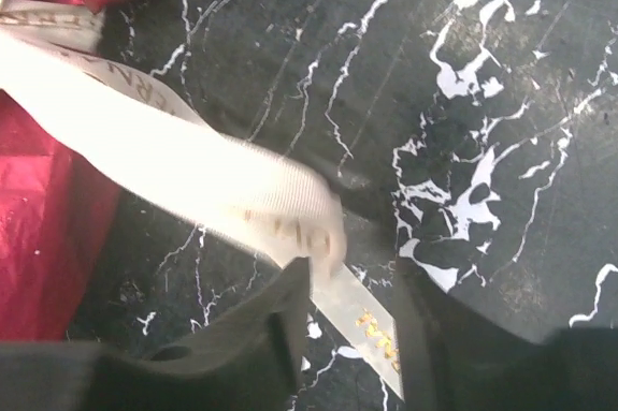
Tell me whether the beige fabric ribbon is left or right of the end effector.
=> left
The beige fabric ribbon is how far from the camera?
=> 14.2 centimetres
